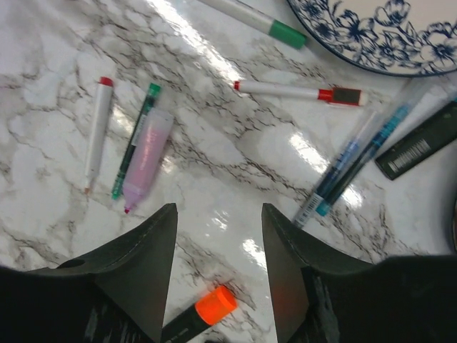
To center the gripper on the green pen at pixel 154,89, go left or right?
left
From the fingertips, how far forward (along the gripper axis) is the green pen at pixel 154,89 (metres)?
0.136
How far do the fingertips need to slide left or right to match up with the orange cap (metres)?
0.005 left
